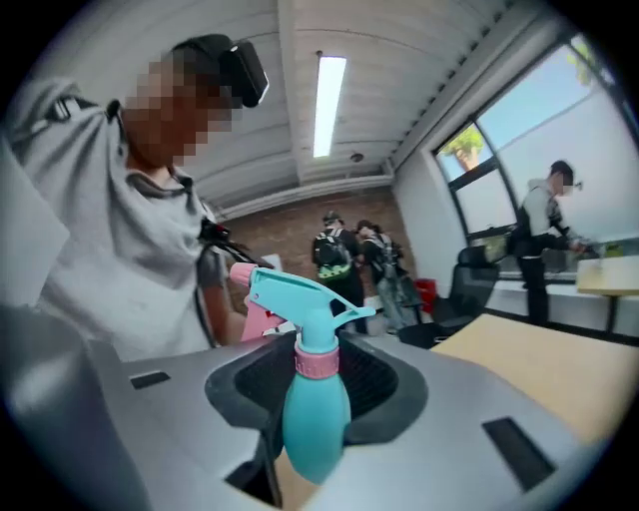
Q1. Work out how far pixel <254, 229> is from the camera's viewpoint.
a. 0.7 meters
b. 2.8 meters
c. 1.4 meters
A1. b. 2.8 meters

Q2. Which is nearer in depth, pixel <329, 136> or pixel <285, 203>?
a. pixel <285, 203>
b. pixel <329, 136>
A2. b. pixel <329, 136>

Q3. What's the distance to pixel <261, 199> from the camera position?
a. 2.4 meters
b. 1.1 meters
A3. a. 2.4 meters

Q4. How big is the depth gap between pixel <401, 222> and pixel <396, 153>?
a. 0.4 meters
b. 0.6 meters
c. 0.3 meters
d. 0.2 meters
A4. b. 0.6 meters

